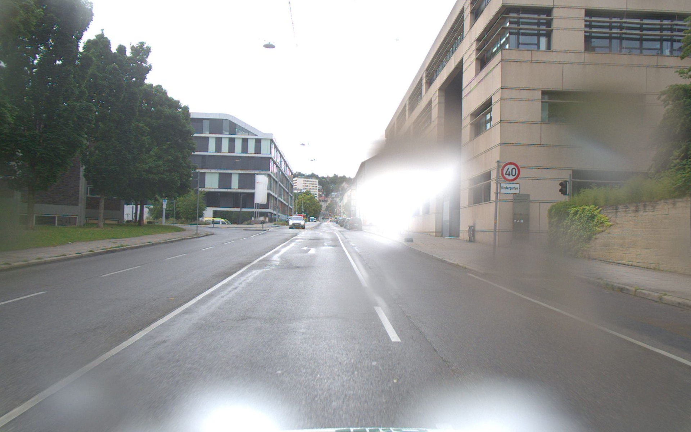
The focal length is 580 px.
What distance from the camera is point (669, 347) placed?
739cm

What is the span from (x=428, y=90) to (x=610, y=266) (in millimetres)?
42852

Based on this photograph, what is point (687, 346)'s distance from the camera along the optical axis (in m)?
7.48

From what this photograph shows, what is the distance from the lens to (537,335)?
784cm

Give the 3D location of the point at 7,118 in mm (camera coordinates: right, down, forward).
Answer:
(-14381, -3742, 24339)

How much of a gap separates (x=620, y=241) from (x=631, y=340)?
1391 cm

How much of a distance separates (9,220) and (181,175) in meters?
16.9

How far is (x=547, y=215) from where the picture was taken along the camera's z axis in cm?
2606

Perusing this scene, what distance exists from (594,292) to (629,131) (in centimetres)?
2277

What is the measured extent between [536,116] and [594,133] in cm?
341

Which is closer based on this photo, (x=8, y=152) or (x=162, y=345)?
(x=162, y=345)

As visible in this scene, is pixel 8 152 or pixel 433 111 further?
pixel 433 111

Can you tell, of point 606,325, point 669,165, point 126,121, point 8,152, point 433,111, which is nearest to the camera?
point 606,325

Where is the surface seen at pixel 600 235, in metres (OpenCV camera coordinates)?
(9.37, 0.81, 21.85)

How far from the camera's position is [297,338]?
718 centimetres

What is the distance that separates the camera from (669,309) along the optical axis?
1106cm

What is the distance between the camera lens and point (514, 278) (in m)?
16.2

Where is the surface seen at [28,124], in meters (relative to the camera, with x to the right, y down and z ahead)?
(-17.39, -4.50, 31.29)

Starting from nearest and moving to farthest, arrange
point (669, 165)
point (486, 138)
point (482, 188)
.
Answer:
point (669, 165) < point (486, 138) < point (482, 188)

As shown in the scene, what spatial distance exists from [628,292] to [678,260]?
4406 mm

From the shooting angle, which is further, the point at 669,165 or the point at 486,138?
the point at 486,138

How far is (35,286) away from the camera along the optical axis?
11947mm

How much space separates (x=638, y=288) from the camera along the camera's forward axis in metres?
13.4
